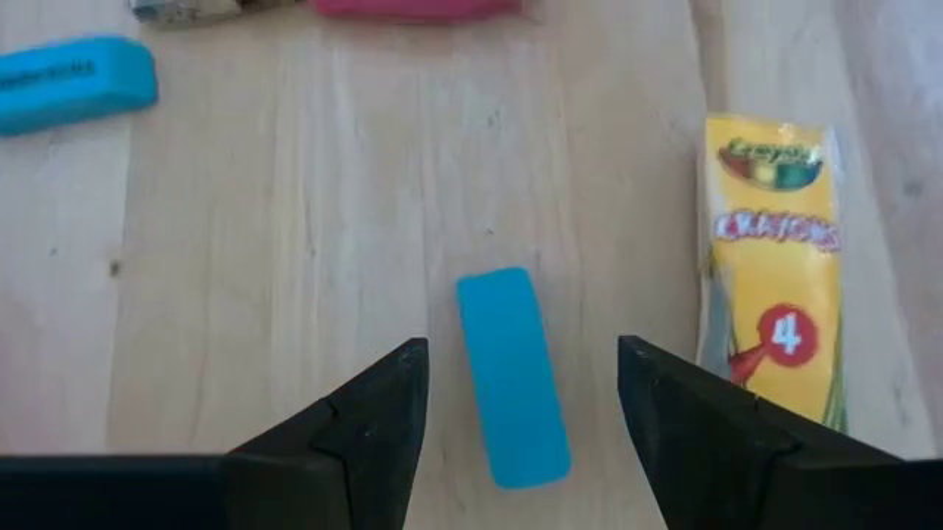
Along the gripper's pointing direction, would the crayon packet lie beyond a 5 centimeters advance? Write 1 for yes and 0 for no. 0
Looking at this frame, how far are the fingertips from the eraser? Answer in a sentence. The Euclidean distance from the gripper fingertips to the eraser is 2.6 centimeters.
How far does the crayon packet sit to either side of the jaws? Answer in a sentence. With respect to the gripper tips, the lateral displacement of the crayon packet is 7.3 centimeters to the right.
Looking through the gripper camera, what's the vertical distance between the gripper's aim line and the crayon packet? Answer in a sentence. Relative to where the jaws point in the wrist view, the crayon packet is 1.3 centimeters up.
